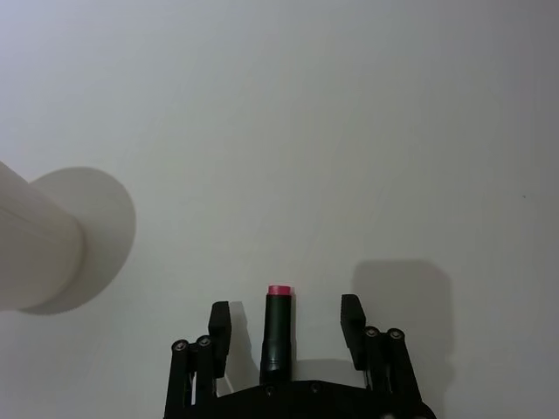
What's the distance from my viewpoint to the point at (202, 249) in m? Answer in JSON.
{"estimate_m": 0.21}

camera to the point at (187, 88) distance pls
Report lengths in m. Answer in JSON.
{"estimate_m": 0.25}

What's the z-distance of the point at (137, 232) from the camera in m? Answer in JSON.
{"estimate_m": 0.22}

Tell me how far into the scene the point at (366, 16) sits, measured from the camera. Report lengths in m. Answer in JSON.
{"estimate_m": 0.27}

